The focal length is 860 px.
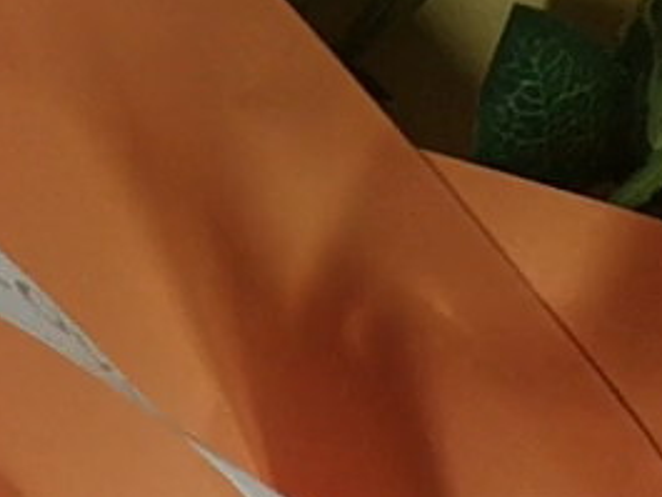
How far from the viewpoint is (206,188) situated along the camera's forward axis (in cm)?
12.9

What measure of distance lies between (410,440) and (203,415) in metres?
0.034

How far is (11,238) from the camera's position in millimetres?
141

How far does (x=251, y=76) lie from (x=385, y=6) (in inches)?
1.47

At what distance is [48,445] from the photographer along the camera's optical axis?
14.6 centimetres

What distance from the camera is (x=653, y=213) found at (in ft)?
0.434

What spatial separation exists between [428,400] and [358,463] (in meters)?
0.015

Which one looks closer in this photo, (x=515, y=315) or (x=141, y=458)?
(x=515, y=315)

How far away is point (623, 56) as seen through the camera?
0.127m

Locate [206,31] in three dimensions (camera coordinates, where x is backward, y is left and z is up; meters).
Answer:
(-0.126, 0.019, 0.033)

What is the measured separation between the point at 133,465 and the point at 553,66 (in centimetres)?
9.3

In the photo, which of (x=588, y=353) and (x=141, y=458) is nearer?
(x=588, y=353)

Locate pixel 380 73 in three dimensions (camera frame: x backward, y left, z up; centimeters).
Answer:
(-16.5, -1.0, 3.4)

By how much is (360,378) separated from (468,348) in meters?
0.017

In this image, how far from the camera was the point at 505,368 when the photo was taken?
0.120 m

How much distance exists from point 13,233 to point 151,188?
2.9 cm

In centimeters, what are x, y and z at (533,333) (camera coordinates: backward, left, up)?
(-11.8, -2.8, -1.2)

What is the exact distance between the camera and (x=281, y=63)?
12.4cm

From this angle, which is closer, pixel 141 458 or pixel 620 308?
pixel 620 308

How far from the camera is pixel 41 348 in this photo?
0.469ft

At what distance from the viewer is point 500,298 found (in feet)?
0.391
